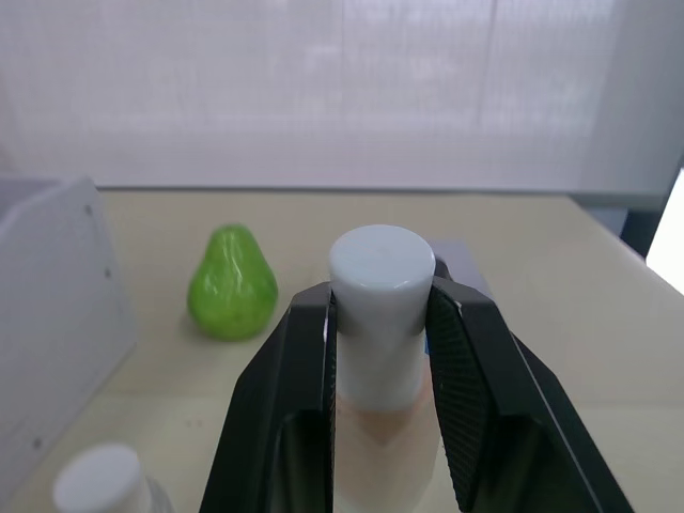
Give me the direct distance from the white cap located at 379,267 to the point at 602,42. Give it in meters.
Approximately 0.696 m
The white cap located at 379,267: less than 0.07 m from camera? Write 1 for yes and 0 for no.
0
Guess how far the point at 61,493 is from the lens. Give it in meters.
Approximately 0.122 m
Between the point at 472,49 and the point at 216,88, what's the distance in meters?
Approximately 0.389 m
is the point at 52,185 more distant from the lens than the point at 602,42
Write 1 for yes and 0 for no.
0
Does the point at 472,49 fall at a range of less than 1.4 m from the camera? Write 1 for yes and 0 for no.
1
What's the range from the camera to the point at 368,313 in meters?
Approximately 0.090 m
